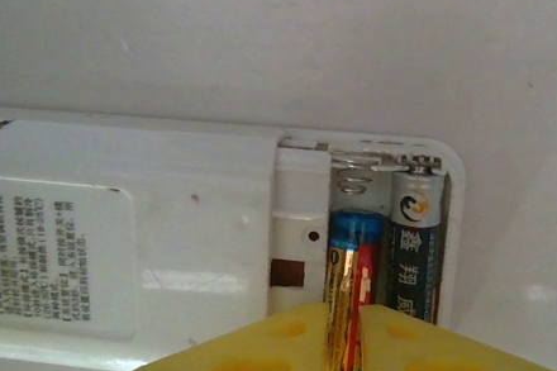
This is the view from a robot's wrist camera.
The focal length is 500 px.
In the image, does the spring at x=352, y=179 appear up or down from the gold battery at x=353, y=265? Up
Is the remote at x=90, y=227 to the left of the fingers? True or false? True
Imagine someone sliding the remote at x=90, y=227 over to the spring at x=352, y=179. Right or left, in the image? Right
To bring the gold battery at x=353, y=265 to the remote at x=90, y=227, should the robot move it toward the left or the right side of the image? Left
